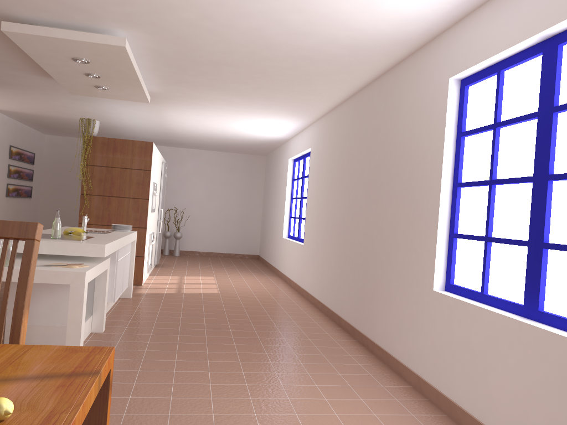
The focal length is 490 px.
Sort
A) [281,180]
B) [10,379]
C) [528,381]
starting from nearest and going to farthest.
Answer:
1. [10,379]
2. [528,381]
3. [281,180]

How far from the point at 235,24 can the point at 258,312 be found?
3.23 meters

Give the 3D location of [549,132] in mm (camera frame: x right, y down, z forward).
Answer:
(1325, -398, 2445)

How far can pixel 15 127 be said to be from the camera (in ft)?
30.0

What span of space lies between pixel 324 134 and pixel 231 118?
1.58 m

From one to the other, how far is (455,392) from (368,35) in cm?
250

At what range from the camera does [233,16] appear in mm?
3433

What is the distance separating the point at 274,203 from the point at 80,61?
20.1 feet

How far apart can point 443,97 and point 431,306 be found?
143 cm

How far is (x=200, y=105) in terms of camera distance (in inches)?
258

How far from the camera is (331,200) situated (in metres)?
5.91

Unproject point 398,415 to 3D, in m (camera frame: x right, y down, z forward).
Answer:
(0.69, 1.21, 2.93)

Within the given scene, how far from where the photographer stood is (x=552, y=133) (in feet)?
7.97

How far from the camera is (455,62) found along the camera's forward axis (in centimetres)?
324

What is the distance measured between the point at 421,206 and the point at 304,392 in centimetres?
154

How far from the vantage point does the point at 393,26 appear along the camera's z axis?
11.1ft

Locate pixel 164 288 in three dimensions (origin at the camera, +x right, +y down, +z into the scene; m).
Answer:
(-1.63, 1.04, 6.71)

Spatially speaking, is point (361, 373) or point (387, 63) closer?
point (361, 373)

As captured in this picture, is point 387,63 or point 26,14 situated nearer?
point 26,14

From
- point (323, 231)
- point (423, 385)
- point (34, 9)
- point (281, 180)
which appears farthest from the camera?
point (281, 180)

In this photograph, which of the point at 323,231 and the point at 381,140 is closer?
the point at 381,140

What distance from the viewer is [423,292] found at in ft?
11.3

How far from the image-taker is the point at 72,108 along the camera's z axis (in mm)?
7452
